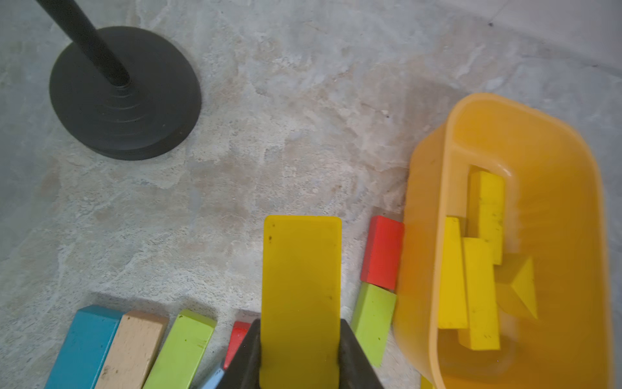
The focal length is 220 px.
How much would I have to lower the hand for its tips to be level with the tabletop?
~0.100 m

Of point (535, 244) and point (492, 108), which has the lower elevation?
Point (535, 244)

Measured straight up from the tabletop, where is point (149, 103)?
~0.017 m

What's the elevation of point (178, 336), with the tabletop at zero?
~0.016 m

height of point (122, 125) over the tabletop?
~0.016 m

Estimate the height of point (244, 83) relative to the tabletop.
~0.000 m

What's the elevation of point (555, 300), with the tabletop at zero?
~0.031 m

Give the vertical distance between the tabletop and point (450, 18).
~0.000 m

